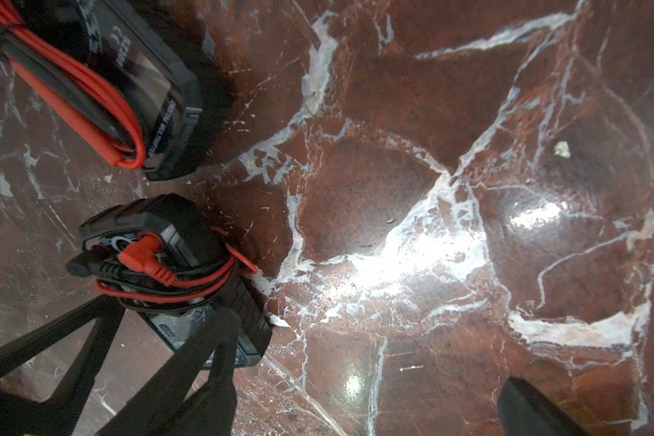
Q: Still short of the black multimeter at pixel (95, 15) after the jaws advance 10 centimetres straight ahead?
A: no
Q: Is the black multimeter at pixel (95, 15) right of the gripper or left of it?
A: left
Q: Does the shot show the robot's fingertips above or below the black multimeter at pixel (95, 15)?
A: below
